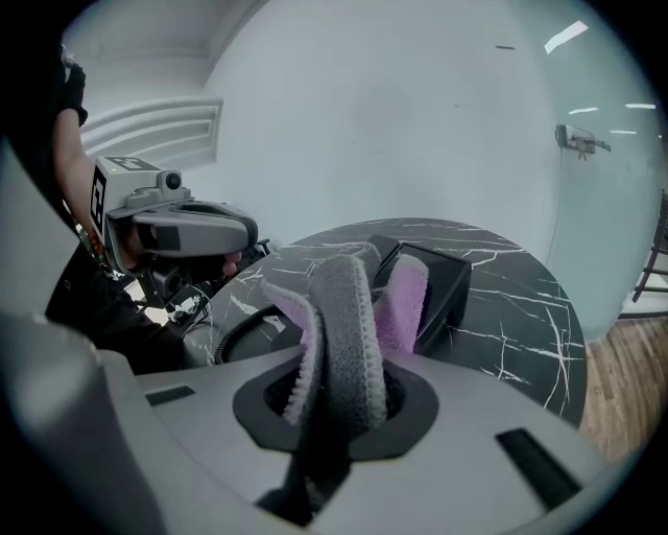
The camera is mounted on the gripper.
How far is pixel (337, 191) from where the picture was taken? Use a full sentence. Measured from the camera, pixel (337, 191) is 0.826 meters away.
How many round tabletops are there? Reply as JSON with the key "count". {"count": 1}
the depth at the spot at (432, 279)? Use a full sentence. The camera is separated from the spot at (432, 279) by 0.113 meters.
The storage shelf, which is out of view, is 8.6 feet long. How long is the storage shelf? 8.6 feet
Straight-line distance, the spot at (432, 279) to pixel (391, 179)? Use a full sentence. The straight-line distance between the spot at (432, 279) and pixel (391, 179) is 0.701 meters.
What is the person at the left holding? A grey and white handheld gripper device
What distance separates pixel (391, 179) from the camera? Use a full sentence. The distance between the lens and pixel (391, 179) is 0.650 meters.
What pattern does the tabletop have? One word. Marble
